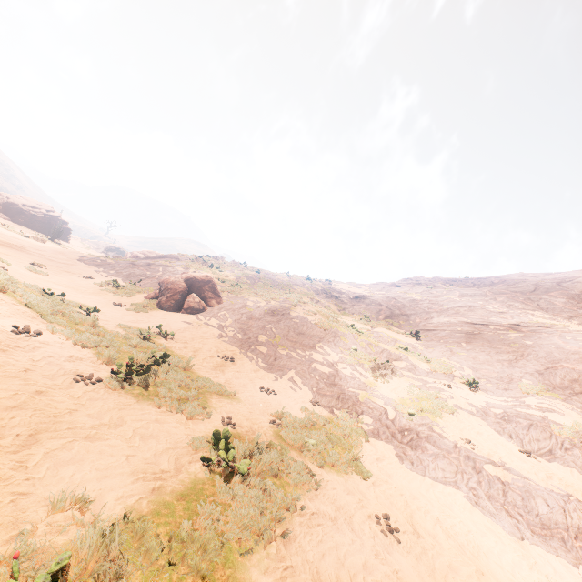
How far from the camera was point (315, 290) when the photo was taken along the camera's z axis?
2848 centimetres

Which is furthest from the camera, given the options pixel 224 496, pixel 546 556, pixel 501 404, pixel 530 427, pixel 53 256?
pixel 53 256

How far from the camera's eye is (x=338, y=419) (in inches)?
381

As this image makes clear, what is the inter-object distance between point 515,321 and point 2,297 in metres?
27.8

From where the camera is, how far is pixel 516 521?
6.86m

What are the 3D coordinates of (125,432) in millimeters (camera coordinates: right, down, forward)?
(-2754, 2346, 4828)

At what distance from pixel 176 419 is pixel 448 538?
233 inches

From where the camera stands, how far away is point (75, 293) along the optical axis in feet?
46.0

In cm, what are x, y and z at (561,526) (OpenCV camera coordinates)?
(627, 547, 675)

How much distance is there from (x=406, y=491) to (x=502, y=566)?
6.38 ft

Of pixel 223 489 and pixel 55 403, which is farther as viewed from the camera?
pixel 55 403

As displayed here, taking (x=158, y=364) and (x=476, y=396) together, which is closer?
(x=158, y=364)

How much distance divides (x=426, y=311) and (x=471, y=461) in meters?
19.3

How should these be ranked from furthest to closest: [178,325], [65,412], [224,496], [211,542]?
[178,325]
[65,412]
[224,496]
[211,542]

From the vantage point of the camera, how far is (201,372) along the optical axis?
32.5ft

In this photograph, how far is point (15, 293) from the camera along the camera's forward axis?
27.9 ft

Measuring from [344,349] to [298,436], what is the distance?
801 cm

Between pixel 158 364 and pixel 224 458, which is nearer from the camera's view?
pixel 224 458

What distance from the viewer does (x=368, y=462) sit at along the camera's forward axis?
773cm

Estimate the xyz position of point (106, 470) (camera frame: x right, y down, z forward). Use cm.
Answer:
(-245, 239, 387)

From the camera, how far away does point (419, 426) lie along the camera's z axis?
9.37 meters

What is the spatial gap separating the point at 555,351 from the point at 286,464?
1669 centimetres

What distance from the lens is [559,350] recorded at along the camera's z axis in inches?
601
